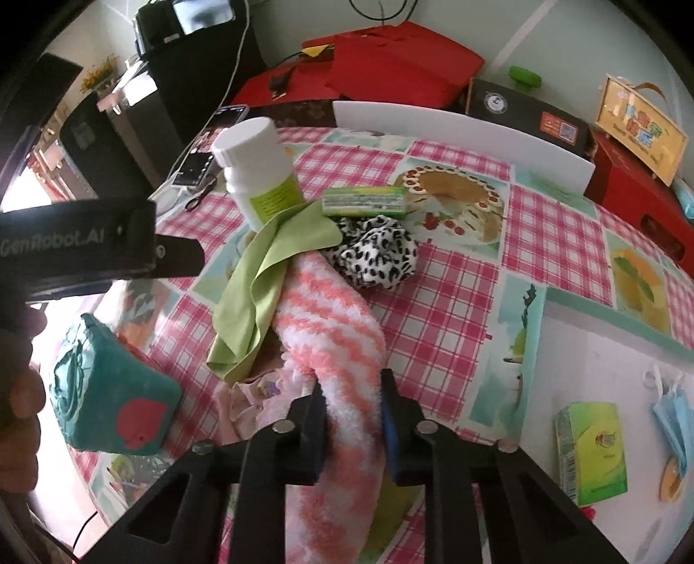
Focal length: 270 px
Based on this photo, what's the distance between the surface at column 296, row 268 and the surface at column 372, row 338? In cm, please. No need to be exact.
About 7 cm.

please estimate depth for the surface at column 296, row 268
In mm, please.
About 173 mm.

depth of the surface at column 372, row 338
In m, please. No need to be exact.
About 0.13 m.

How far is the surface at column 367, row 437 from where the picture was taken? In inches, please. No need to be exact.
About 4 in.

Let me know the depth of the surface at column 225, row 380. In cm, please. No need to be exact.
About 15 cm.

